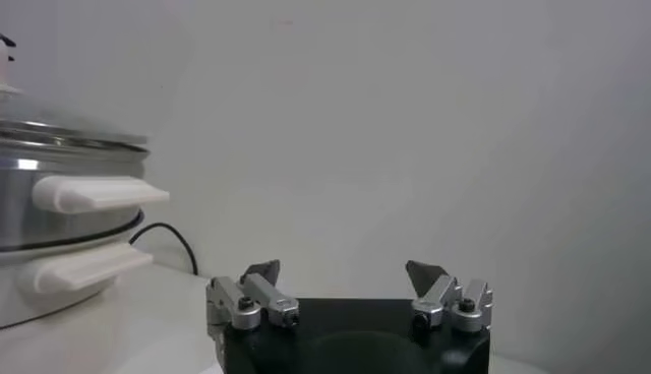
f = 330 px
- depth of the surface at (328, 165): 55.5 centimeters.
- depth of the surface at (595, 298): 46.9 centimeters.
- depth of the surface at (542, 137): 47.7 centimeters.
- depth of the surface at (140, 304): 46.9 centimeters.
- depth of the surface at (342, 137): 54.9 centimeters.
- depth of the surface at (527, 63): 47.7 centimeters.
